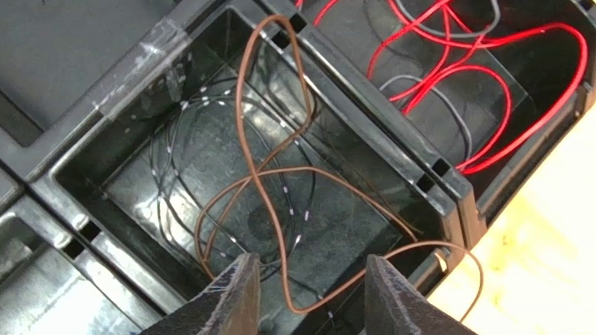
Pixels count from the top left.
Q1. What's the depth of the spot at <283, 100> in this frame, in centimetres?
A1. Its depth is about 28.1 centimetres.

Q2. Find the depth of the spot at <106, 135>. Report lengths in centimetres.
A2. It's roughly 22.7 centimetres from the lens.

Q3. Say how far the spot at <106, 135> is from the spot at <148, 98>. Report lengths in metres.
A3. Close to 0.024 metres.

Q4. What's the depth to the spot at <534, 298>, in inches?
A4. About 12.6 inches from the camera.

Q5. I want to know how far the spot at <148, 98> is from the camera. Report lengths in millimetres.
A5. Roughly 233 millimetres from the viewpoint.

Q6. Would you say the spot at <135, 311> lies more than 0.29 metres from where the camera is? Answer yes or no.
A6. No

